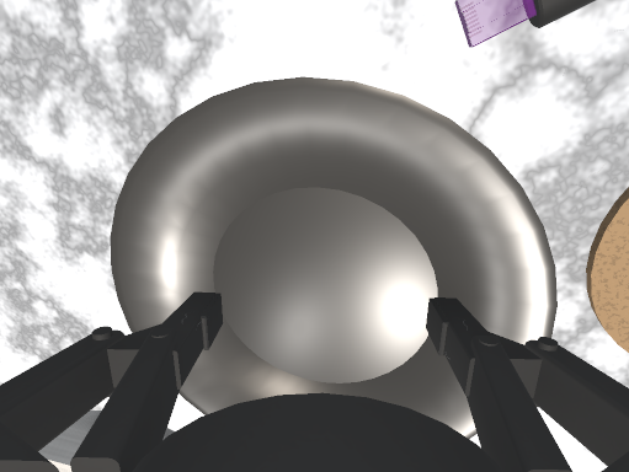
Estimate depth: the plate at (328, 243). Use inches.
5.4 inches
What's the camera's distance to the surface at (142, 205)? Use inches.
5.2 inches
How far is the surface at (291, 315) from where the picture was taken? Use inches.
6.0 inches
